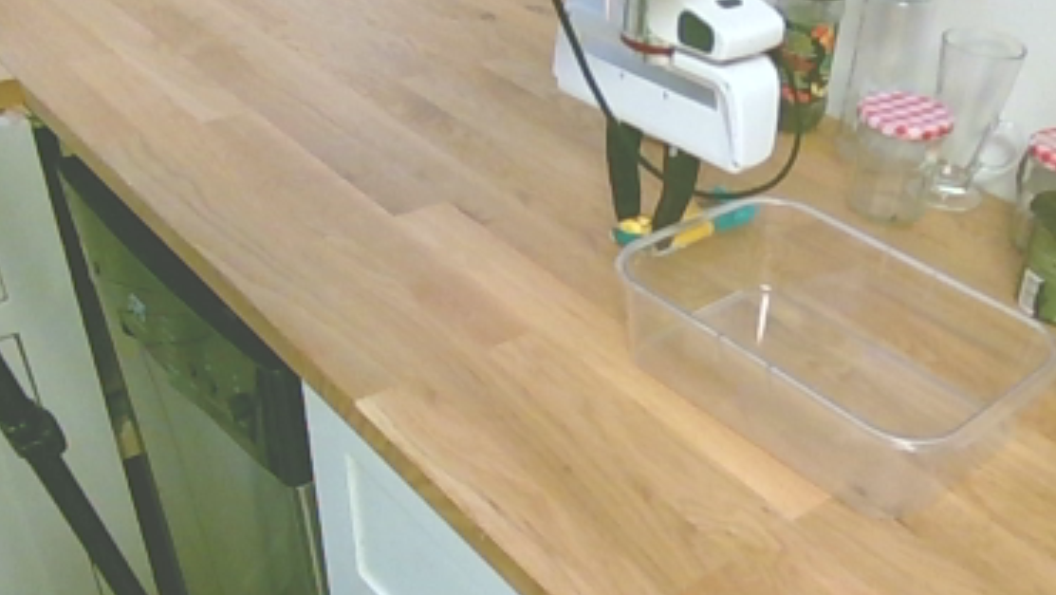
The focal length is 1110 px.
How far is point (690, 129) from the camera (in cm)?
79.2
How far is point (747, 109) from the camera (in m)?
0.751
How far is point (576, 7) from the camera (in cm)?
82.7
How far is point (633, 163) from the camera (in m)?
0.874
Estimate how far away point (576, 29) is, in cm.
83.6
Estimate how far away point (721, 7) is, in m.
0.742
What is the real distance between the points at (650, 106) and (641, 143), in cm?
6.1
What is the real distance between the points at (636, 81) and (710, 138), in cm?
7.9
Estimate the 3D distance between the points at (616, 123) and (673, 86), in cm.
7.8
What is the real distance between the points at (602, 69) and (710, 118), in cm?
11.1
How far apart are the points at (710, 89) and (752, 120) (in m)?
0.039
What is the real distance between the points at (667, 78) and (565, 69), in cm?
10.9
